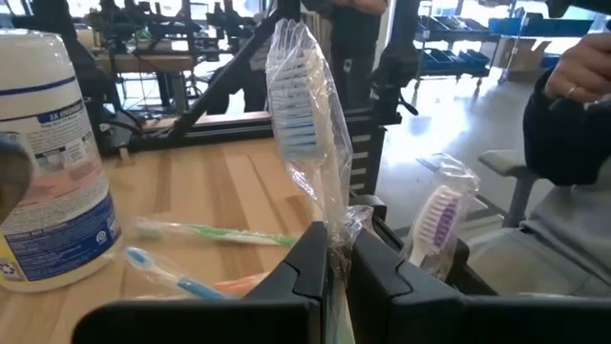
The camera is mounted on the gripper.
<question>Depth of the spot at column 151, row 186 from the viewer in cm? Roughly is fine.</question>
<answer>45</answer>
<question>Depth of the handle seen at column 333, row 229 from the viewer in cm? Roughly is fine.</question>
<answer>10</answer>
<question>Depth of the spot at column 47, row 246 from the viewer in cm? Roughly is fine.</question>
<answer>26</answer>
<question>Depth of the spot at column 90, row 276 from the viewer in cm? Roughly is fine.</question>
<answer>30</answer>
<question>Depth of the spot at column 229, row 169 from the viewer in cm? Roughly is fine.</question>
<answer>51</answer>
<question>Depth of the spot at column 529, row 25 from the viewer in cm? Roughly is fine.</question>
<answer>459</answer>
